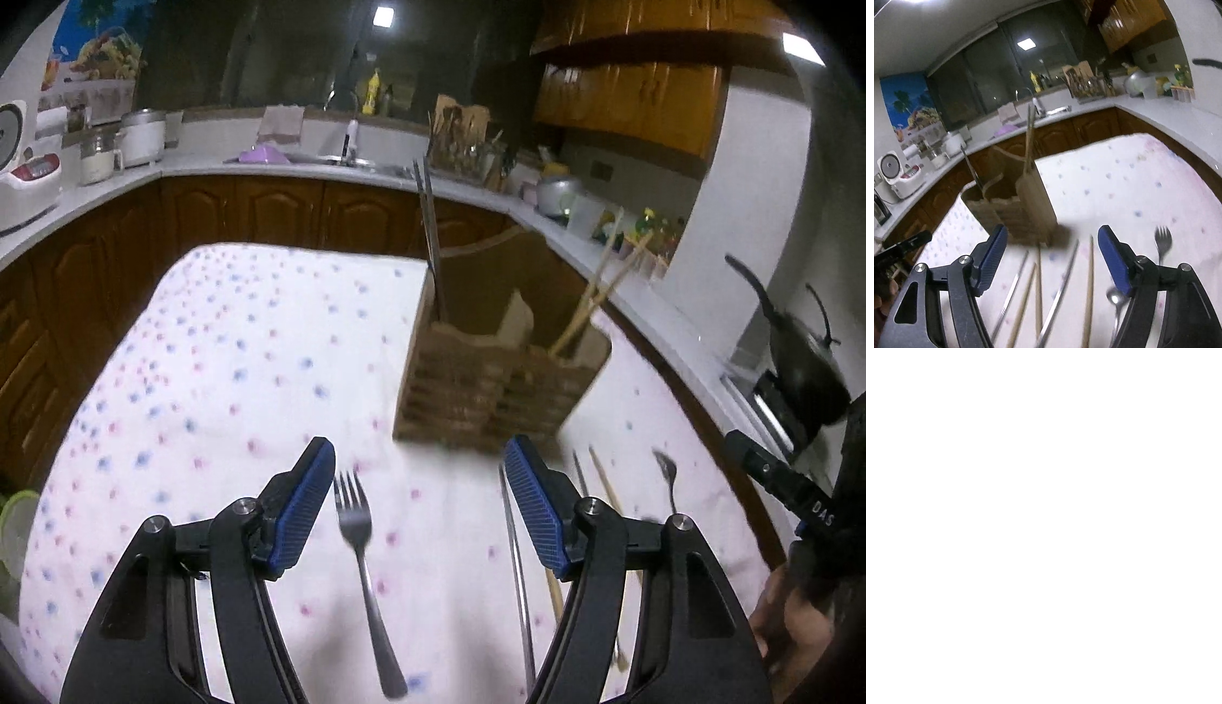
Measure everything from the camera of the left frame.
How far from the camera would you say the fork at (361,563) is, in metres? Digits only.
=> 0.189
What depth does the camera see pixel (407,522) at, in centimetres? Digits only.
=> 22.3
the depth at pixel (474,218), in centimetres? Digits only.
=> 123.6
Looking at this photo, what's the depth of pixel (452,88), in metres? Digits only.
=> 1.397
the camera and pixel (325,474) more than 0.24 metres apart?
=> no
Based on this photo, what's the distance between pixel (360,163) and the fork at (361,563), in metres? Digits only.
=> 1.604
